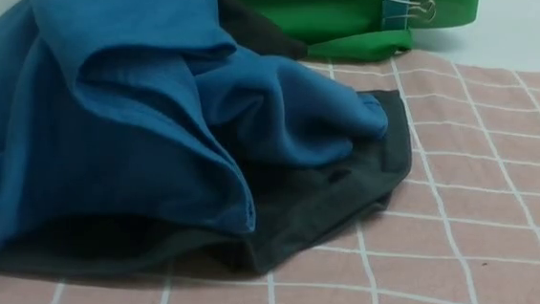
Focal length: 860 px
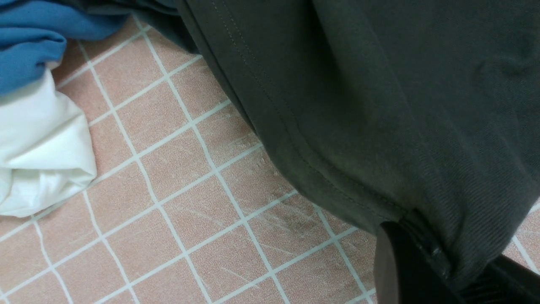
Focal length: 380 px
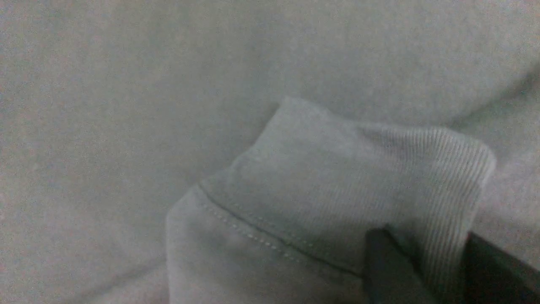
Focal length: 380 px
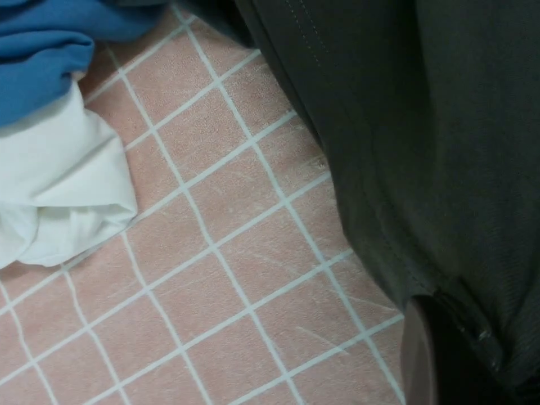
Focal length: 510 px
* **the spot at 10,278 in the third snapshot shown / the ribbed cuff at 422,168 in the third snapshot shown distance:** 20.7 centimeters.
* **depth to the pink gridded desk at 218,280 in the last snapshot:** 28.2 centimeters.
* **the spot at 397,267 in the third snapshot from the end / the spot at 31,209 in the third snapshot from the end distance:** 27.2 centimeters.
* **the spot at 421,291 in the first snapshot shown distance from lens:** 42.1 centimeters.
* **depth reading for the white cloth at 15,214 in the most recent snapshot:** 28.2 centimeters.
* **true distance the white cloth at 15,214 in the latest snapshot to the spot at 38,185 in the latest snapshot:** 2.8 centimeters.
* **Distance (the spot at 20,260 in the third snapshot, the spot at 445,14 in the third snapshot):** 22.8 centimeters.
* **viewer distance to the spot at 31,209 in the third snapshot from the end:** 27.4 centimeters.
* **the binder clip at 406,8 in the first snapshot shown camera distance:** 67.7 centimeters.
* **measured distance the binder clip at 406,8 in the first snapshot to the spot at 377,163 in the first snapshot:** 20.8 centimeters.
